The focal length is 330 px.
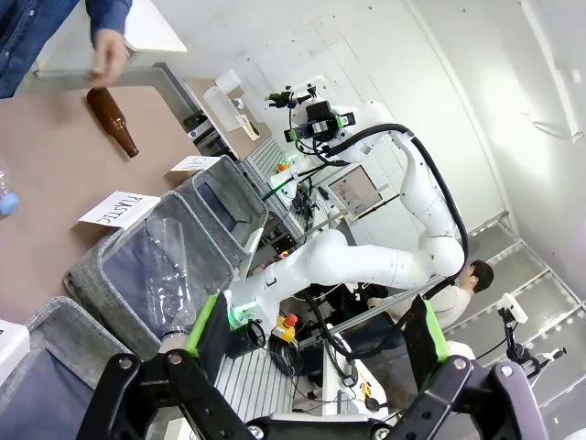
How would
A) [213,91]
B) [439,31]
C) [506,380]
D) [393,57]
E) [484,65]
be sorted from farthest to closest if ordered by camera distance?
[393,57] > [439,31] > [484,65] > [213,91] > [506,380]

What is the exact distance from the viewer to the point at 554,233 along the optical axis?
2.372 m

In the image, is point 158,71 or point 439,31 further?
point 158,71

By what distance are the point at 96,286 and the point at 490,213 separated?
3.876 meters

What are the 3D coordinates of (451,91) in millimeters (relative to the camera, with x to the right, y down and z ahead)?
(1533, -1289, 2778)

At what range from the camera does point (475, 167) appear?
3.106 m

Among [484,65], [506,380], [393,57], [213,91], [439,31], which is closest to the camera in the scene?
[506,380]

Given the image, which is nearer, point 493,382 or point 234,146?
point 493,382

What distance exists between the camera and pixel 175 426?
0.340 metres

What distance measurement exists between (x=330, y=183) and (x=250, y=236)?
2.103 m

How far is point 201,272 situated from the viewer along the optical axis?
2.235 feet

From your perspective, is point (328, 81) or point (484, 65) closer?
point (484, 65)

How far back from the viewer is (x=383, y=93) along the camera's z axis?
9.516 feet

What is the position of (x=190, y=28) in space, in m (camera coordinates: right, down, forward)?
(-0.981, -1.883, 2.707)

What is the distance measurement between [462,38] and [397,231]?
2084 millimetres

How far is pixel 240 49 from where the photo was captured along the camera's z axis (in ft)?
9.243

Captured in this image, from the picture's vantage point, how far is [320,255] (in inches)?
35.67

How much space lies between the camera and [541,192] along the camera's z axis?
2.308 m

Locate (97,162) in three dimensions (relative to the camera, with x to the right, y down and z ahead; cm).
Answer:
(-40.0, -12.7, 59.1)

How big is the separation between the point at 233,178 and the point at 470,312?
9.307ft

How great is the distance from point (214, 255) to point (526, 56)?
222.2cm

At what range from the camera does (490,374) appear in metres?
0.088

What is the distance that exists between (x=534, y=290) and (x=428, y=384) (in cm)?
347.7
